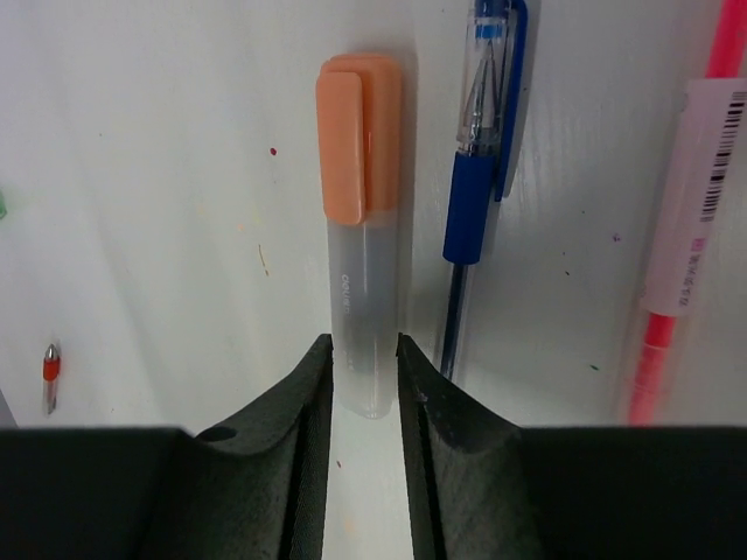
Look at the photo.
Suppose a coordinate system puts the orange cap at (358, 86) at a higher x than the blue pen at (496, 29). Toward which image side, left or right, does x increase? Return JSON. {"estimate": "left"}
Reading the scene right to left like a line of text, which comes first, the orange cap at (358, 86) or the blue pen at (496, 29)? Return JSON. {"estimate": "the blue pen"}
